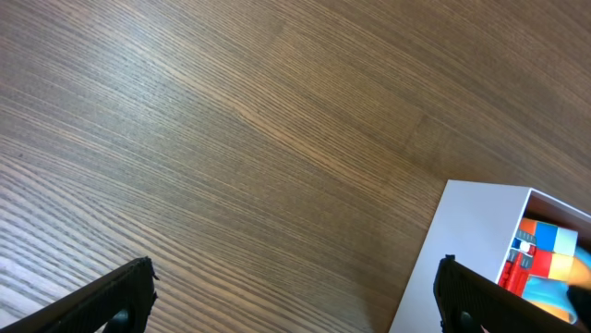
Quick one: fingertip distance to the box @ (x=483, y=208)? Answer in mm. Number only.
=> 227
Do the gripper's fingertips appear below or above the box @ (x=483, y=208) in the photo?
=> below
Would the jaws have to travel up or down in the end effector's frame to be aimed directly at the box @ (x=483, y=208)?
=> down
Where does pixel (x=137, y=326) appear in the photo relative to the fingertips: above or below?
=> below
